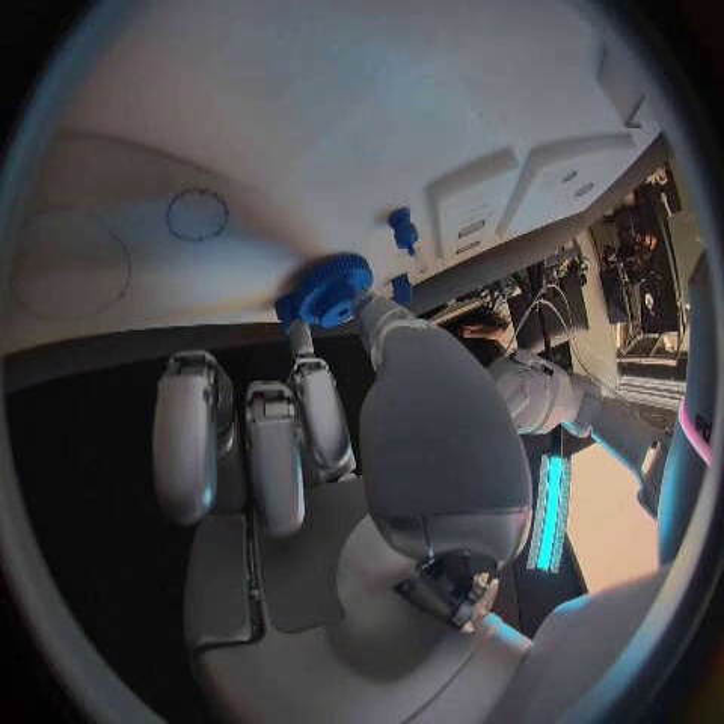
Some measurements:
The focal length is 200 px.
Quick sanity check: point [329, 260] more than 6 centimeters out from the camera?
Yep.
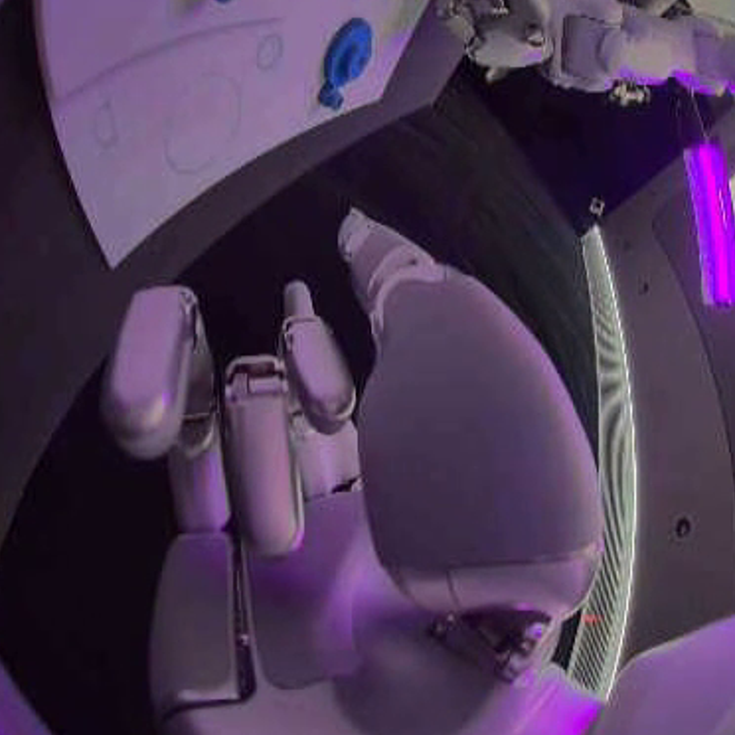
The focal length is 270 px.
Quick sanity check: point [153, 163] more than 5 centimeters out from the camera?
Yep.
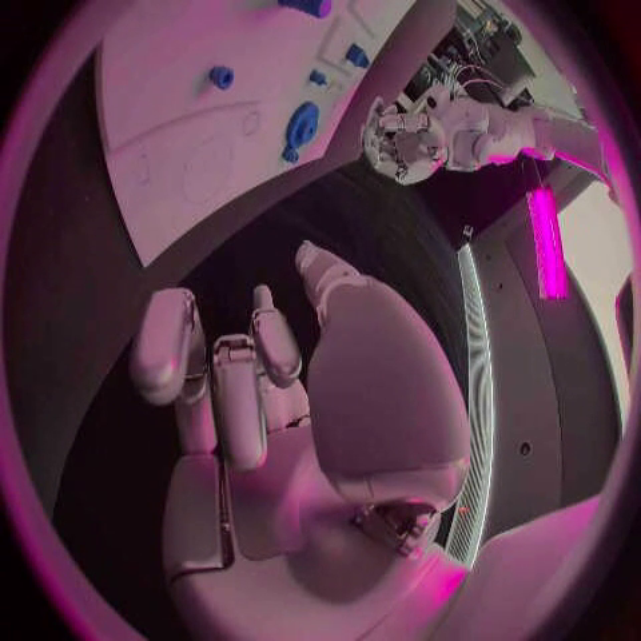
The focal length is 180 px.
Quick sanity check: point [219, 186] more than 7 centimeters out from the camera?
Yep.
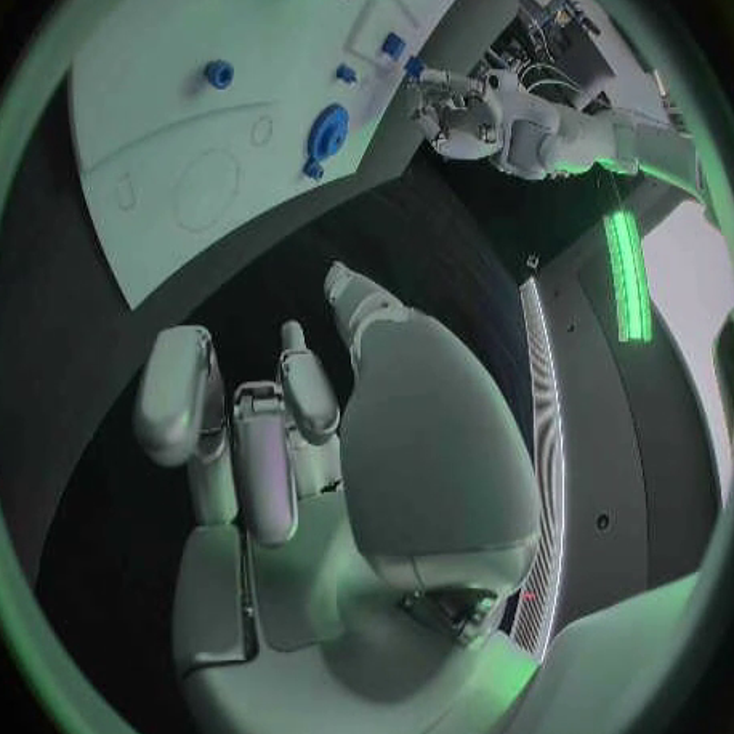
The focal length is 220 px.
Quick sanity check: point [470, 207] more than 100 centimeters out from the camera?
Yep.
